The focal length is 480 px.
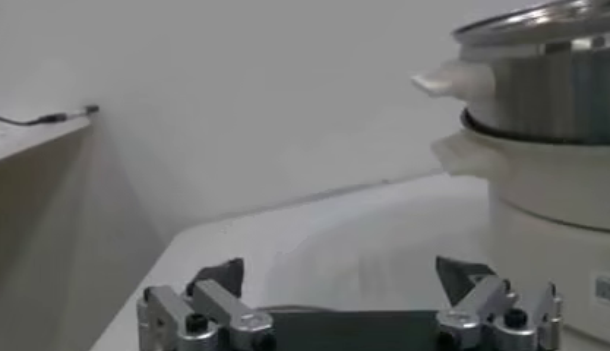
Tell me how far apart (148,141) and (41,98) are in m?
0.178

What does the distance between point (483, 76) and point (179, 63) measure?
1.686 ft

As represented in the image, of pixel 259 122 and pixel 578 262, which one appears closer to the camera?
pixel 578 262

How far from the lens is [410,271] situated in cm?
48.8

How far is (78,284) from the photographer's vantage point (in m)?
0.848

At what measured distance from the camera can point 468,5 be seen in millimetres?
660

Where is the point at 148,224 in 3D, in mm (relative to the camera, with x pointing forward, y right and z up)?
(803, -258, -80)

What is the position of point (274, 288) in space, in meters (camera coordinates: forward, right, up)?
(0.519, -0.032, -0.120)

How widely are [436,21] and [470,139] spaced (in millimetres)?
367

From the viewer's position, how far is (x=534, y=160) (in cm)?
30.5

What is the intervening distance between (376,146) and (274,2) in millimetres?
262

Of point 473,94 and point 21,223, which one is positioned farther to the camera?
point 21,223

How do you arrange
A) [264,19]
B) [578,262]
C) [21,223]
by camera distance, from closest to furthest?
1. [578,262]
2. [264,19]
3. [21,223]

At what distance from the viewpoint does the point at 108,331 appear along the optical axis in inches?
20.60

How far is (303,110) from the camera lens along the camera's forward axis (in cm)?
72.5

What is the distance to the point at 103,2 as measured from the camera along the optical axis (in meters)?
0.698

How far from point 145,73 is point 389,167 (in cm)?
39.9

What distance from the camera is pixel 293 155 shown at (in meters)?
0.749

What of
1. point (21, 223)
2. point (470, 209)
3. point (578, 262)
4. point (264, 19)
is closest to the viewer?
point (578, 262)

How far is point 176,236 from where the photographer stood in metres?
0.807

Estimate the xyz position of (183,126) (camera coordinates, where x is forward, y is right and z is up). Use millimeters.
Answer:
(747, -188, 77)

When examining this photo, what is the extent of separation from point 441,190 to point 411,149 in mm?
92
